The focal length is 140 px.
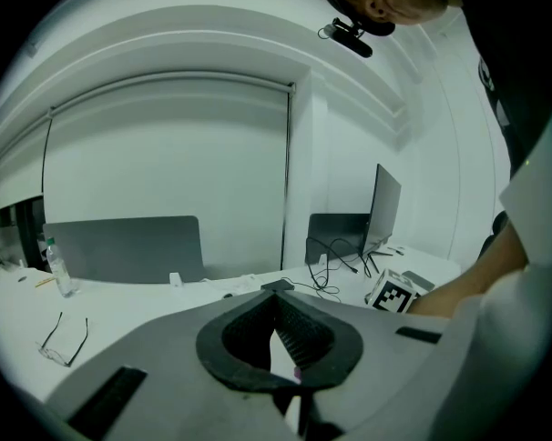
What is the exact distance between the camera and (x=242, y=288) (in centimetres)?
41.6

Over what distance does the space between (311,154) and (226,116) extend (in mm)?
486

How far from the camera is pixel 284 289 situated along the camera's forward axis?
36.0 cm

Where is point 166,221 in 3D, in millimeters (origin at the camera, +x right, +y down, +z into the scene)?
(-344, 2, 362)

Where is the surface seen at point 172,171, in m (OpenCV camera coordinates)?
(-0.503, -0.243, 0.556)

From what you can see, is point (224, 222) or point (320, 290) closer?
point (320, 290)

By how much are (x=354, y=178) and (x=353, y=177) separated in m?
0.011

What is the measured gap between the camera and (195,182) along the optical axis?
1.998 ft

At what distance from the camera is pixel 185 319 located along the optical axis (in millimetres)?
50

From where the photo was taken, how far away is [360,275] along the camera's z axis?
1.758 ft

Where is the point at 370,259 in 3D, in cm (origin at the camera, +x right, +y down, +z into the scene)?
(53.1, 21.9, 66.9)

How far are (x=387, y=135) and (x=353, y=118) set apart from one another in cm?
46.7

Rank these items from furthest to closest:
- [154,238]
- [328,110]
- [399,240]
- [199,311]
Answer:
1. [399,240]
2. [328,110]
3. [154,238]
4. [199,311]

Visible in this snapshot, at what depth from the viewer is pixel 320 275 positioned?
55.3cm

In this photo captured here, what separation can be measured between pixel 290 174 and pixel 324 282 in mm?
590

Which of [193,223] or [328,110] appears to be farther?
[328,110]

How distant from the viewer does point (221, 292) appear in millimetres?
411

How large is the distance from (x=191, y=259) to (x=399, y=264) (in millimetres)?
1028

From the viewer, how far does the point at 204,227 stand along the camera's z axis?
2.177 feet

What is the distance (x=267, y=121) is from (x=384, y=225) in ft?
2.818

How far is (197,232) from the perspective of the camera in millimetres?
408

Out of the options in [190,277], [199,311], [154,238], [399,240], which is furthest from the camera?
[399,240]

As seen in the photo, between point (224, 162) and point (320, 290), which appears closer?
point (320, 290)
